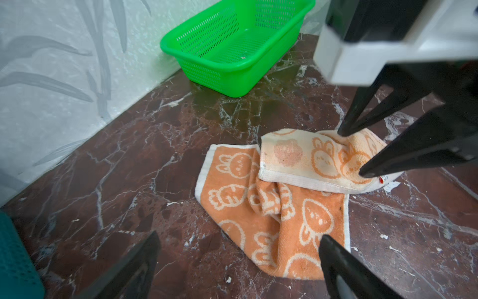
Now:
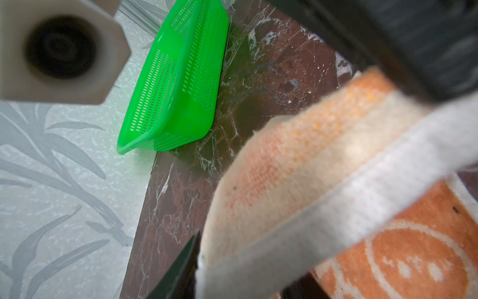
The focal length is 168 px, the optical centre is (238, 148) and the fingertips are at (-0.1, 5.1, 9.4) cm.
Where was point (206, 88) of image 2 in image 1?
[259, 72]
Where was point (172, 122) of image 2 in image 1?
[232, 73]
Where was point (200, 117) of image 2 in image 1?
[245, 86]
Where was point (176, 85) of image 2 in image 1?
[255, 56]
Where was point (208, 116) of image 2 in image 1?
[247, 88]
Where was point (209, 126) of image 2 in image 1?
[240, 95]
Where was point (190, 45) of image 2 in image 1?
[276, 40]
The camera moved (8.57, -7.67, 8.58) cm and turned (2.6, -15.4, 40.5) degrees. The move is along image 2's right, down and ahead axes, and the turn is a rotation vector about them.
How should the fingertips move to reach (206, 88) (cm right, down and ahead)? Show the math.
In image 1: (259, 72)
Lens distortion: small, but non-square pixels can throw off triangulation
Depth ≈ 29.5 cm
Right of the camera ≈ -5.6 cm
Down from the camera ≈ -9.9 cm
Offset = (right, down, depth) - fingertips = (-5.6, -9.9, 29.5) - (-0.1, 5.1, 9.4) = (-5.5, -15.0, 20.1) cm
Is that point where the fingertips would close? no
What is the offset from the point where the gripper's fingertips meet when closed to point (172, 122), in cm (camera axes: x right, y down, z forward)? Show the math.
In image 1: (232, 73)
Lens distortion: small
With the camera's turn undone = (232, 73) rotated by (-2.6, 15.4, -40.5) degrees = (230, 88)
Parallax in x = 230 - 172 = 58 px
Pixels from centre = 230 - 238 = -8 px
Depth = (focal length * move right - pixels from centre * move ahead) / parallax = (168 * 8.57 - (-8) * 8.58) / 58 = (1439.76 - (-68.64)) / 58 = 1508.4 / 58 = 26.0 cm
Right of the camera ≈ -10.1 cm
Down from the camera ≈ -3.7 cm
Offset = (right, down, depth) - fingertips = (-10.1, -3.7, 26.0) - (-0.1, 5.1, 9.4) = (-10.0, -8.8, 16.6) cm
Is that point where the fingertips would close? no
